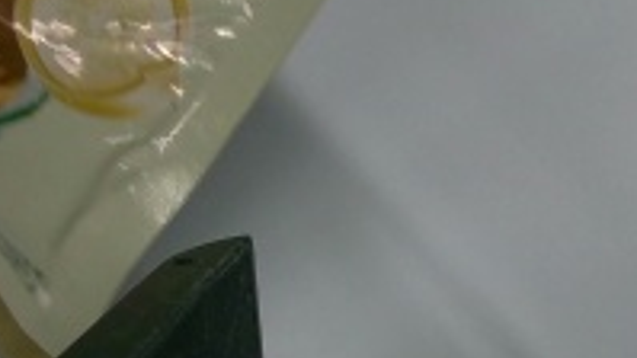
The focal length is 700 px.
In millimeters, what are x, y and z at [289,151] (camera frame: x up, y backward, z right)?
(6, -166, -6)

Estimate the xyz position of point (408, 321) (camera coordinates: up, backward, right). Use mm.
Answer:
(-30, -143, 19)

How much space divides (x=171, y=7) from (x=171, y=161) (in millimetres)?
26

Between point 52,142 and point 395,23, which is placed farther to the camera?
point 395,23

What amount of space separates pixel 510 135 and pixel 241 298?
101 millimetres

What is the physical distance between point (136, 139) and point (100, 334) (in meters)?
0.061

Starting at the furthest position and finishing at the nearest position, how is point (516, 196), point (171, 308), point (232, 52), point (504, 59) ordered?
point (504, 59) → point (516, 196) → point (232, 52) → point (171, 308)

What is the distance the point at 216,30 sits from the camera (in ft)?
0.416

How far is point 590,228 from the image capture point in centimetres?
15.5

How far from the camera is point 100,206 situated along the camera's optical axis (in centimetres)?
13.4

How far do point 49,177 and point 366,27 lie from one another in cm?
9.0

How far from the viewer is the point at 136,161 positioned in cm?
13.1

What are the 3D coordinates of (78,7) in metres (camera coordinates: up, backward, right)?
(0.029, -0.130, -0.039)

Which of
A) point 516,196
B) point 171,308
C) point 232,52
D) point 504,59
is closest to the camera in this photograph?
point 171,308

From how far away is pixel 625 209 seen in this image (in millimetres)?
158

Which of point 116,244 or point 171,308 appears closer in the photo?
point 171,308

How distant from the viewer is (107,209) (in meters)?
0.133

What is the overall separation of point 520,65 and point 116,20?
0.336 ft

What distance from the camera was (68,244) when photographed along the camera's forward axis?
0.446 ft

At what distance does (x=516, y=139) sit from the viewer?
16.9cm

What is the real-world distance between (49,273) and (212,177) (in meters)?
0.040

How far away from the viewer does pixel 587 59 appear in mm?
184
